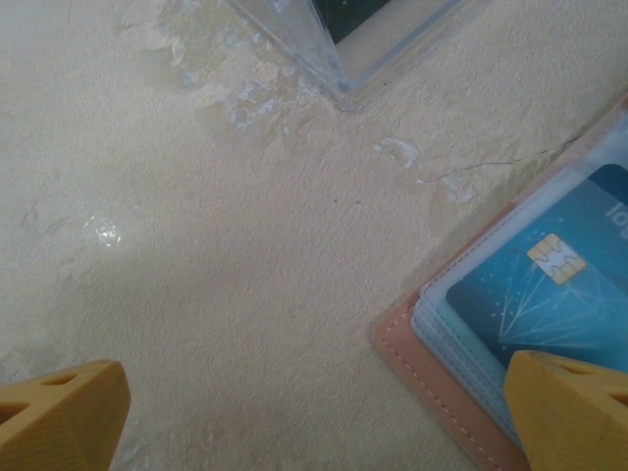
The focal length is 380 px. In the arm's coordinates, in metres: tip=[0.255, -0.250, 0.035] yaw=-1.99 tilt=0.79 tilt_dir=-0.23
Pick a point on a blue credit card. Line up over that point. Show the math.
Blue credit card: at (549, 285)
Spot straight below the gripper: (325, 370)
Gap right in the image ≈ 0.060 m
Gap up in the image ≈ 0.021 m
Image right, in the arm's axes = (cos(yaw), sin(yaw)) = (cos(-1.99), sin(-1.99)) = (-0.407, -0.913)
Image up, in the arm's axes = (-sin(yaw), cos(yaw)) = (0.913, -0.407)
Move = gap right × image right + gap up × image up = 0.060 × (-0.407, -0.913) + 0.021 × (0.913, -0.407) = (-0.005, -0.063) m
New position = tip + move = (0.255, -0.250) + (-0.005, -0.063) = (0.250, -0.313) m
Length of the move = √((-0.005)² + (-0.063)²) = 0.063 m
Already lined up (within 0.02 m)? 0.063 ≥ 0.02, so no
